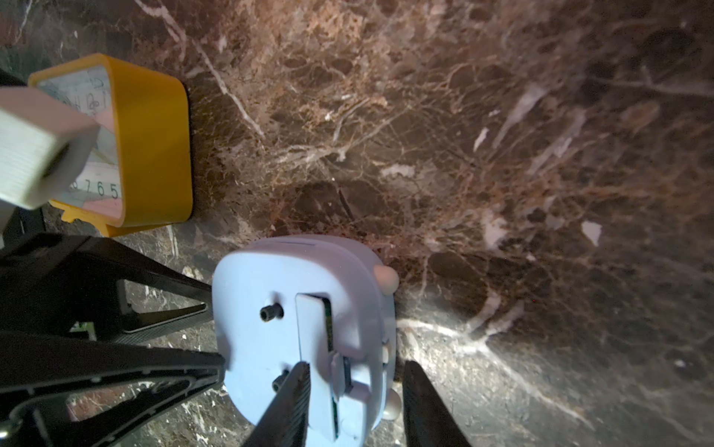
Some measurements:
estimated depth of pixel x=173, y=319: 14.5 centimetres.
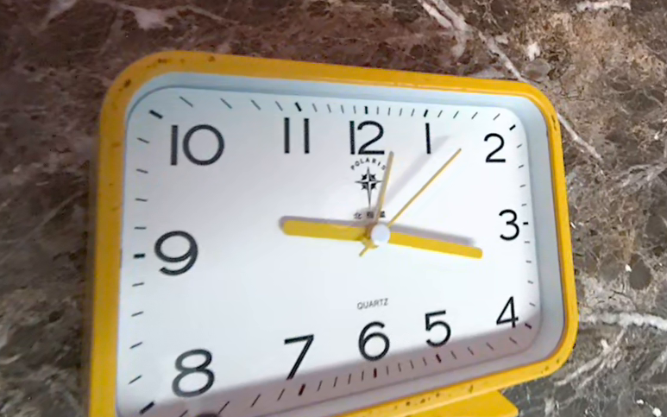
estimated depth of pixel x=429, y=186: 20.0 centimetres.
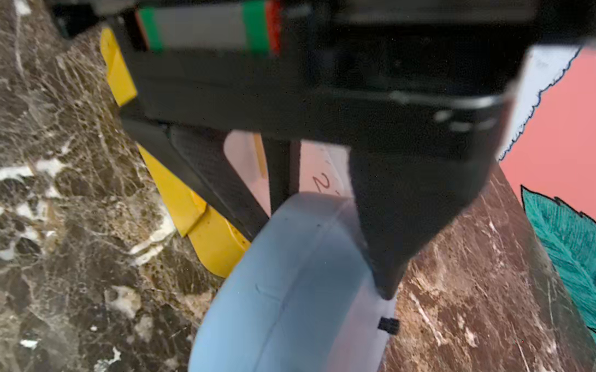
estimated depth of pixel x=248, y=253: 11.1 centimetres.
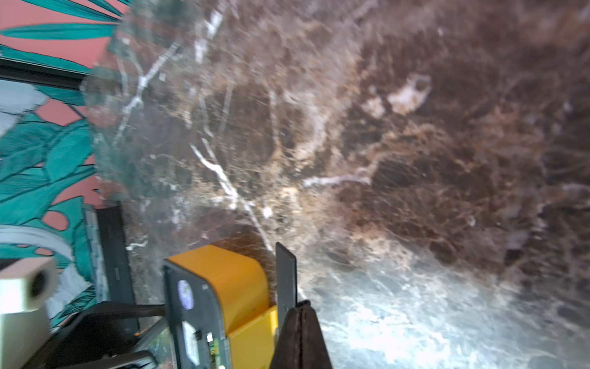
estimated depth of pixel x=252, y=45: 15.5 centimetres.
